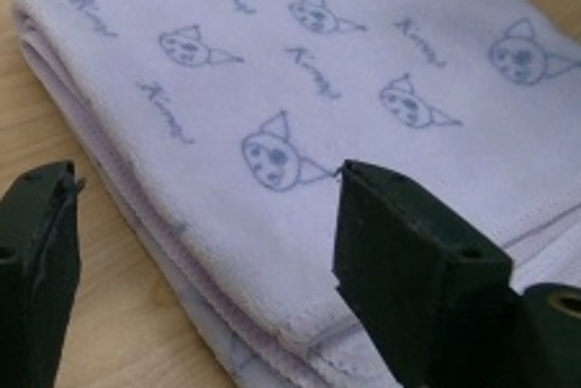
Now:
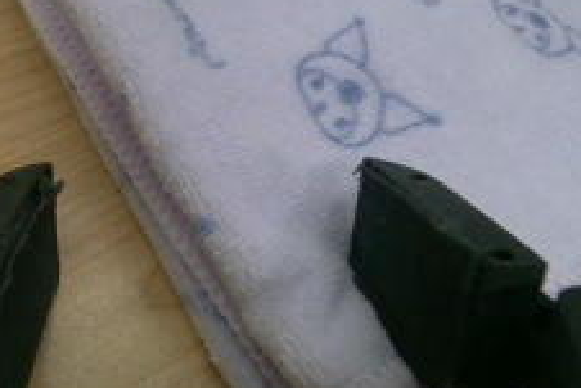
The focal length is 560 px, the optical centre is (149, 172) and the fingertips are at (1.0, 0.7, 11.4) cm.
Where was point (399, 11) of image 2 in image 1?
[312, 104]
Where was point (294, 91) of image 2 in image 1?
[240, 157]
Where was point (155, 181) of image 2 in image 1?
[151, 211]
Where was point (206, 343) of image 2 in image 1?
[194, 322]
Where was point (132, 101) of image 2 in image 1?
[135, 164]
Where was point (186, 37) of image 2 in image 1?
[169, 125]
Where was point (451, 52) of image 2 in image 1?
[347, 128]
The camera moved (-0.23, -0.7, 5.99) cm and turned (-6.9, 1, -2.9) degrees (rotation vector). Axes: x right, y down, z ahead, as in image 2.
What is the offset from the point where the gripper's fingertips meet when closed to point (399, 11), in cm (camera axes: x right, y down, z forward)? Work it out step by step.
Match in image 1: (312, 104)
Lens distortion: small
Corrected for the turn = (312, 104) rotated by (6.9, -1, 2.9) degrees = (310, 43)
Parallax in x = 310 − 399 = -89 px
Pixels from centre = 310 − 149 = 161 px
Depth = (focal length × move right − pixels from centre × move ahead) ÷ parallax = (560 × (-0.23) − 161 × 5.99) ÷ (-89) = (-128.8 − 964.39) ÷ (-89) = -1093.19 ÷ (-89) = 12.3 cm
Right of the camera = (x − centre x) × depth ÷ focal length = (399 − 149) × 12.3 ÷ 560 = 5.5 cm
Down from the camera = (y − centre y) × depth ÷ focal length = (11 − 172) × 12.3 ÷ 560 = -3.5 cm
Offset = (right, down, depth) − fingertips = (5.5, -3.5, 12.3) − (1.0, 0.7, 11.4) = (4.5, -4.2, 0.9) cm
Would the fingertips close on that exact spot? no
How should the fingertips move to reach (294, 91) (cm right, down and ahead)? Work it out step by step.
Match in image 1: (240, 157)
Lens distortion: small
Corrected for the turn = (240, 157) rotated by (6.9, -1, 2.9) degrees = (233, 94)
Parallax in x = 233 − 294 = -61 px
Pixels from centre = 233 − 149 = 84 px
Depth = (focal length × move right − pixels from centre × move ahead) ÷ parallax = (560 × (-0.23) − 84 × 5.99) ÷ (-61) = (-128.8 − 503.16) ÷ (-61) = -631.96 ÷ (-61) = 10.4 cm
Right of the camera = (x − centre x) × depth ÷ focal length = (294 − 149) × 10.4 ÷ 560 = 2.7 cm
Down from the camera = (y − centre y) × depth ÷ focal length = (91 − 172) × 10.4 ÷ 560 = -1.5 cm
Offset = (right, down, depth) − fingertips = (2.7, -1.5, 10.4) − (1.0, 0.7, 11.4) = (1.7, -2.2, -1.0) cm
Would the fingertips close on that exact spot? no
